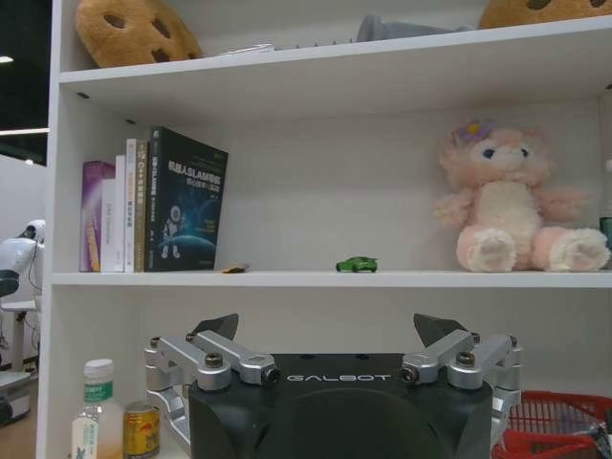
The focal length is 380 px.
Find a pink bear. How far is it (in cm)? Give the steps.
Position in the image: (498, 167)
Edge pixels: (445, 197), (585, 196)
Size in the image = √((585 - 445)² + (197 - 196)²) = 140 px
True size ≈ 21.4 cm
Distance from the camera = focal length · true size / size in the image = 380 · 21.4 / 140 = 58.1 cm
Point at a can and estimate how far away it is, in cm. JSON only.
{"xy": [141, 418], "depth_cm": 68.0}
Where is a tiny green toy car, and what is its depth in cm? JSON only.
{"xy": [356, 263], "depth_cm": 58.1}
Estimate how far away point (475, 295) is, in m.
0.731
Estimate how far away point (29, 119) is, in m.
5.406
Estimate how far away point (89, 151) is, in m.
0.713
